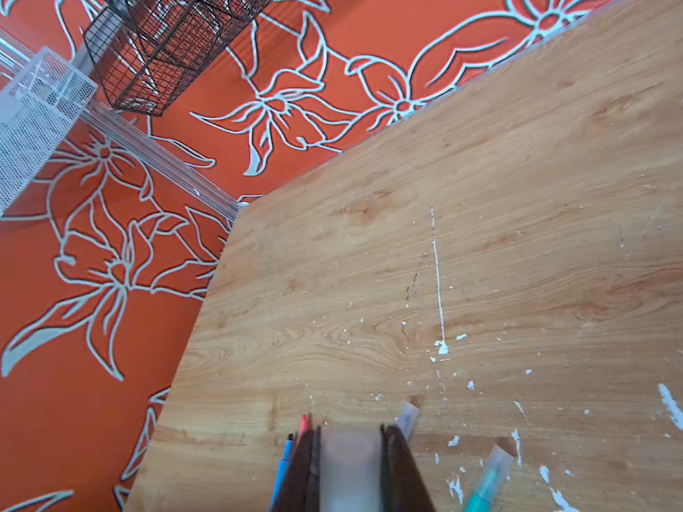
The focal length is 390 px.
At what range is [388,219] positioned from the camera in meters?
0.528

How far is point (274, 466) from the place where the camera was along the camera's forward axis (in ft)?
1.544

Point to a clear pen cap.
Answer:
(349, 491)

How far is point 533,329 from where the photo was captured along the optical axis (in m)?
0.331

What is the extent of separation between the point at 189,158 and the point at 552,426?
812mm

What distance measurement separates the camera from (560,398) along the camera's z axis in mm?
295

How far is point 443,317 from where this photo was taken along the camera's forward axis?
398 mm

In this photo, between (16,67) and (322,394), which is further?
(16,67)

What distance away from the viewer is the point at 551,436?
11.39 inches

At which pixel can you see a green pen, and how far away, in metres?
(479,501), 0.294 metres

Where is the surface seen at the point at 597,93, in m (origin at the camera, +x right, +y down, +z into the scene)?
(0.264, -0.158, 0.388)

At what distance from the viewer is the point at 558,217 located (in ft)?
1.177

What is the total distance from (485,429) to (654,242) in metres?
0.189

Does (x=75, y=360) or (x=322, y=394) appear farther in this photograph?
(x=75, y=360)

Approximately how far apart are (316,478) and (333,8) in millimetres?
584

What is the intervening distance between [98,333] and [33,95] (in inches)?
14.86

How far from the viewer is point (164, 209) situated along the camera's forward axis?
2.792ft

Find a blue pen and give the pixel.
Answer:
(283,467)

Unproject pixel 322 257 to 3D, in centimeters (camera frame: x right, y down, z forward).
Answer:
(-2.8, 0.0, 59.8)

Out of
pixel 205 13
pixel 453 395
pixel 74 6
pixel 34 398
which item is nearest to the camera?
pixel 453 395
